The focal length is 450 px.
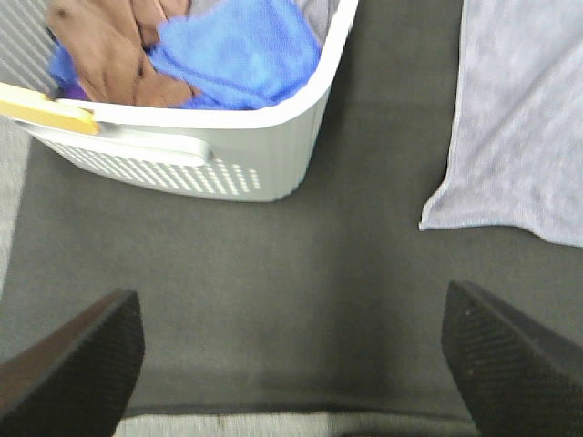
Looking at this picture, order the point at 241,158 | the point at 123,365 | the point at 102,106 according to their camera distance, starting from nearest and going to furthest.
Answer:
the point at 123,365 < the point at 102,106 < the point at 241,158

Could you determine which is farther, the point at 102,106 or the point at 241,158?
the point at 241,158

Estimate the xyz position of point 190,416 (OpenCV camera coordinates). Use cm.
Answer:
(-8.0, 17.6, 36.6)

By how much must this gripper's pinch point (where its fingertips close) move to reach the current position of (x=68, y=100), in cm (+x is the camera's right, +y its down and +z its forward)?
(-11.2, -8.1, 10.9)

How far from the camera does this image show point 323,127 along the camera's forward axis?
0.43 meters

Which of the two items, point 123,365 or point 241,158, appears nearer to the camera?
point 123,365

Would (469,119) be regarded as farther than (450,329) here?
Yes

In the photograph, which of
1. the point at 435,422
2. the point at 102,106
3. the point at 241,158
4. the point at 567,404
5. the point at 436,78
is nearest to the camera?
the point at 567,404

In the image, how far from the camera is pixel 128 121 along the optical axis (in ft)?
0.75

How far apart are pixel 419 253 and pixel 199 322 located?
201 mm

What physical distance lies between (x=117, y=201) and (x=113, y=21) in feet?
0.52

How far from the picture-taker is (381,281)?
15.41 inches

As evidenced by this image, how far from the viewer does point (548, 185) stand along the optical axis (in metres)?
0.41

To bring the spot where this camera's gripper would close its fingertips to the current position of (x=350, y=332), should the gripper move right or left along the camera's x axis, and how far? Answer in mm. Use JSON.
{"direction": "right", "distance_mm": 51}

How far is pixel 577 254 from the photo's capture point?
0.39 metres

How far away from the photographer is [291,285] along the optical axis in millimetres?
393

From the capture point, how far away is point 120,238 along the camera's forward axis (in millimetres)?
407

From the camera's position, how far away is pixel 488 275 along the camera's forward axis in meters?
0.39

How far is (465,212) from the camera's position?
0.41 meters

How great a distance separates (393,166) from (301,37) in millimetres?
143

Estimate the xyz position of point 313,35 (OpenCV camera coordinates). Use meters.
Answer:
(0.021, -0.145, 0.400)

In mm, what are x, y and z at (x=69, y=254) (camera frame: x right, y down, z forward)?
(-196, 50, 404)

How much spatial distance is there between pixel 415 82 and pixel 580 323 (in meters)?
0.26

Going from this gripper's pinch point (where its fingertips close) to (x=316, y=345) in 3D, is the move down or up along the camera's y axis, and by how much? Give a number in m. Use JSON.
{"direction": "down", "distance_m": 0.091}

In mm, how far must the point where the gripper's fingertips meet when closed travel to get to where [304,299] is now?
274

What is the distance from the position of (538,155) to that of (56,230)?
0.45 meters

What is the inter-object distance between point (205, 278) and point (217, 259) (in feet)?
0.06
